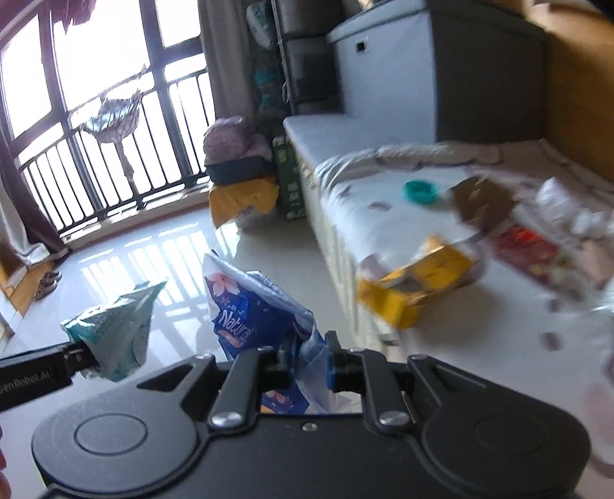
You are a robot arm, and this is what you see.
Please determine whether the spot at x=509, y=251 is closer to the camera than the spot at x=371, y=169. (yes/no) yes
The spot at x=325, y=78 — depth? 1014 mm
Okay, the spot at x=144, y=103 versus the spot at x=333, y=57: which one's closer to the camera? the spot at x=333, y=57
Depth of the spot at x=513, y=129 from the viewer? 490 mm
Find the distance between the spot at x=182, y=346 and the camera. 934 mm
